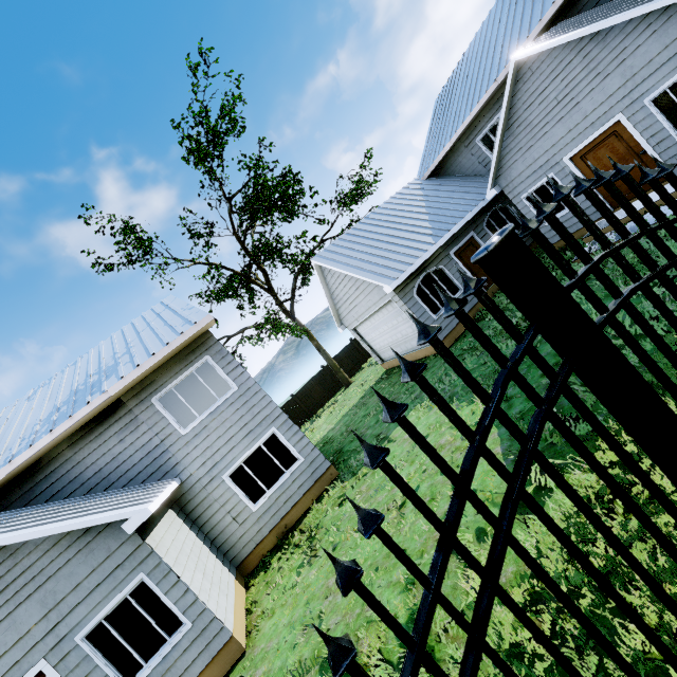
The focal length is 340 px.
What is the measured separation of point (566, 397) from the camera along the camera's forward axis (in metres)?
1.82

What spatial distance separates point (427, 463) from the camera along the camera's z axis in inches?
288

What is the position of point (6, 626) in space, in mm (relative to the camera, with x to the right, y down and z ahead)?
(-5629, 4893, 5746)

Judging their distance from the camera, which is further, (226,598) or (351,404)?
(351,404)

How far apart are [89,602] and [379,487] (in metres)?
5.87

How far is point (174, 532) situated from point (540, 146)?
49.3ft

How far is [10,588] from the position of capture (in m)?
5.86

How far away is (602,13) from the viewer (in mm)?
8773

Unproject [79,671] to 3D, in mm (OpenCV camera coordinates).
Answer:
(-4480, 5763, 5863)

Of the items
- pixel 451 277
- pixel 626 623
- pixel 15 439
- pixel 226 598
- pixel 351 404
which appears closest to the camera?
pixel 626 623

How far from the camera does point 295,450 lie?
34.3 feet

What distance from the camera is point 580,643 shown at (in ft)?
9.94

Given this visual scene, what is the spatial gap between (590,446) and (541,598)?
2045 millimetres

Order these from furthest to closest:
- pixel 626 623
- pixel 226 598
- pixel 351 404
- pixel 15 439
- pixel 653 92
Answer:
pixel 351 404
pixel 15 439
pixel 653 92
pixel 226 598
pixel 626 623

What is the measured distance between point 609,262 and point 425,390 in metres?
9.49

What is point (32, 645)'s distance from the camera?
18.9 ft

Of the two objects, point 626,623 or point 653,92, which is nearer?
point 626,623

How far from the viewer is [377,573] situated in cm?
560

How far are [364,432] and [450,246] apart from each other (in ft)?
27.2

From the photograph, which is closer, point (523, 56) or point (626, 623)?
point (626, 623)

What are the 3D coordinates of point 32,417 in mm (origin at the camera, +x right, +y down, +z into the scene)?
(-9217, 2372, 10188)

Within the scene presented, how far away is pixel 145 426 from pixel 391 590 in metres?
7.75

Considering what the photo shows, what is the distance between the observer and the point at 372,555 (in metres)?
6.13
